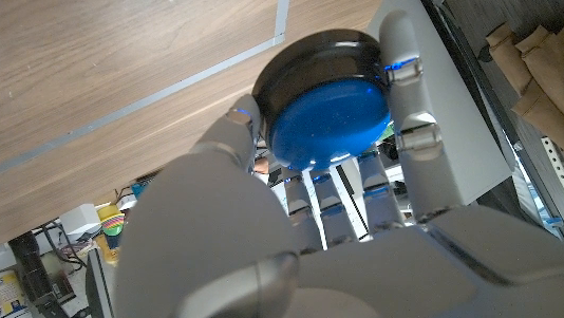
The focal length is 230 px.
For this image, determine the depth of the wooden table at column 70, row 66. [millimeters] About 256 millimetres from the camera.
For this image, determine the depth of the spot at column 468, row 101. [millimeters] About 1692 millimetres from the camera.
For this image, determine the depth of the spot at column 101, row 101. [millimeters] About 322 millimetres from the camera.
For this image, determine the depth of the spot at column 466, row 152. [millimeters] About 1640 millimetres from the camera.
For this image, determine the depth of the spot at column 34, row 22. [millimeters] About 207 millimetres from the camera.
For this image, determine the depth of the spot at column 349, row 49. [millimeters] About 113 millimetres from the camera.
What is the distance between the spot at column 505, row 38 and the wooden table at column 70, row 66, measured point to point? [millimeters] Just about 1806 millimetres.
